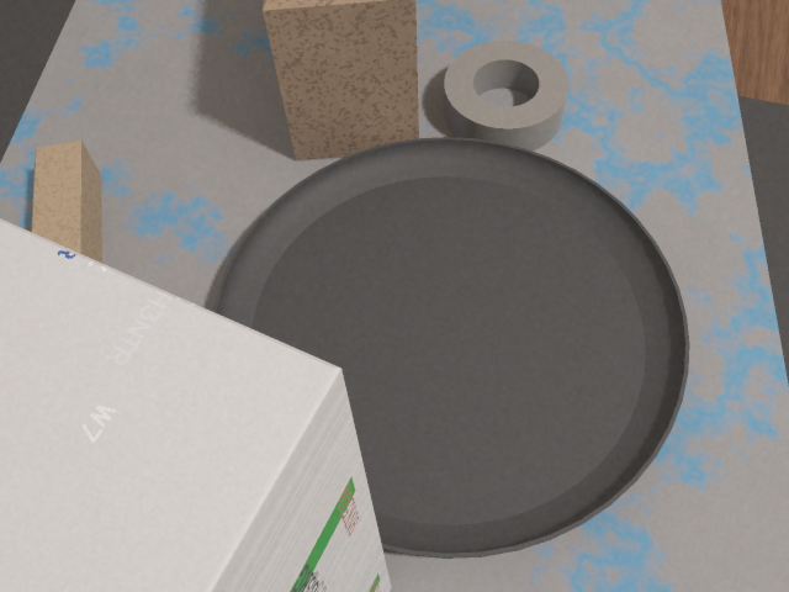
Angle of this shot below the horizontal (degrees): 59
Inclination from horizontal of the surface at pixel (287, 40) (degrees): 90
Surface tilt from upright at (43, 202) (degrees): 90
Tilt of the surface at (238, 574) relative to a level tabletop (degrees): 90
